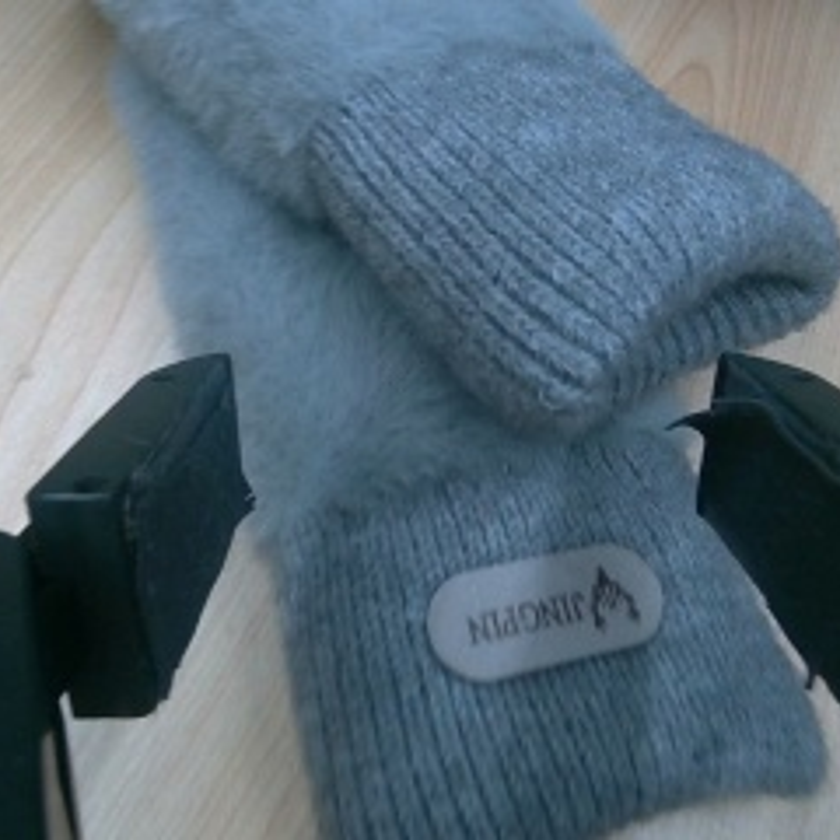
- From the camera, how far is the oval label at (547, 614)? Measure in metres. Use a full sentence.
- In this image, the depth of the oval label at (547, 614) is roughly 0.132 metres.
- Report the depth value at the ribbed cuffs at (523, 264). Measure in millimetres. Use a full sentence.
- The camera is separated from the ribbed cuffs at (523, 264) by 130 millimetres.
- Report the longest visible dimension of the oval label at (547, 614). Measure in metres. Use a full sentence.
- Tip to tip, the oval label at (547, 614) measures about 0.043 metres.
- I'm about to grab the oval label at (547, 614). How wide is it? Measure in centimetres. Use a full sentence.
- Side to side, the width of the oval label at (547, 614) is about 1.8 centimetres.
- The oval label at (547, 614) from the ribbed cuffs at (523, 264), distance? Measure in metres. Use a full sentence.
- Between the oval label at (547, 614) and the ribbed cuffs at (523, 264), the distance is 0.061 metres.
